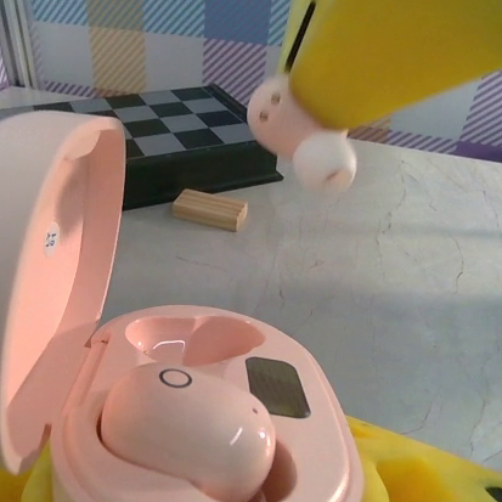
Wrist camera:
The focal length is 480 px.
Input: Would `dist(the seated pink earbud at pixel (185, 426)) > dist(the small wooden block at pixel (209, 209))` evaluate to true, with dist measured from the camera? Return JSON.
Output: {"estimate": "no"}
Input: Compared with the small wooden block at pixel (209, 209), does the seated pink earbud at pixel (185, 426) need the focus ring turned more toward infinity? Return JSON.
Output: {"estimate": "no"}
